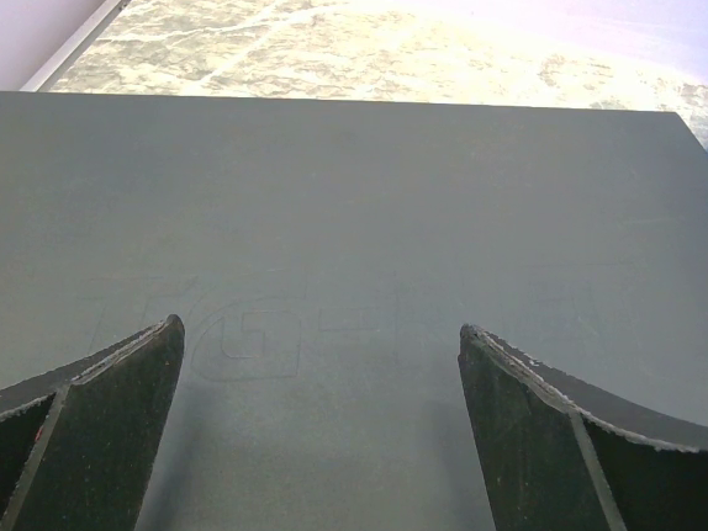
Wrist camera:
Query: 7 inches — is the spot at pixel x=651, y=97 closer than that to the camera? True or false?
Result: false
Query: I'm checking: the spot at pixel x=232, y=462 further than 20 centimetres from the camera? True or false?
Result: false
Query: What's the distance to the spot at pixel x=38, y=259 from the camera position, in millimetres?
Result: 199 millimetres
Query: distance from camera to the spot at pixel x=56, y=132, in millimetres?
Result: 240 millimetres
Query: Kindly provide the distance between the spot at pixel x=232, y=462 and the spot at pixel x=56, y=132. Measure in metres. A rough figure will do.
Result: 0.19 metres
